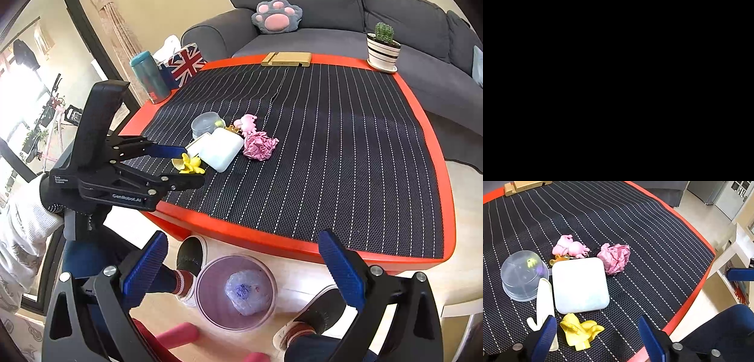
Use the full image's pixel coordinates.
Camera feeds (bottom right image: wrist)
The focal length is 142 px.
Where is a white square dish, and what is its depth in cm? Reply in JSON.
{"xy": [580, 285], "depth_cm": 14.2}
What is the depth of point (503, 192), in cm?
26.4
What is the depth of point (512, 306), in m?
0.136
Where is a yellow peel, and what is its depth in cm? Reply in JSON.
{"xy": [580, 332], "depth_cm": 12.0}
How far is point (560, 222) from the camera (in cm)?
21.0
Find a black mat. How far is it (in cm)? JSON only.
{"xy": [642, 218], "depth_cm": 26.2}
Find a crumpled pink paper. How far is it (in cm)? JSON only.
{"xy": [615, 259], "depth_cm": 15.7}
